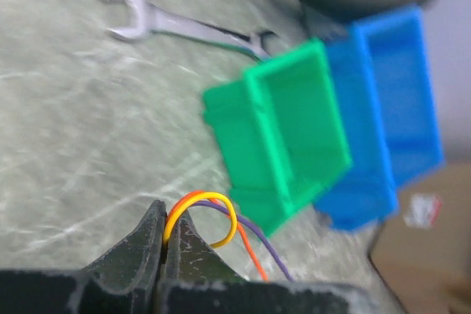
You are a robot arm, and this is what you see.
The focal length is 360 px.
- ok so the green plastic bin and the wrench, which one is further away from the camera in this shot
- the green plastic bin
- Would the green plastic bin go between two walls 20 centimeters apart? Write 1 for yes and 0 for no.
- 1
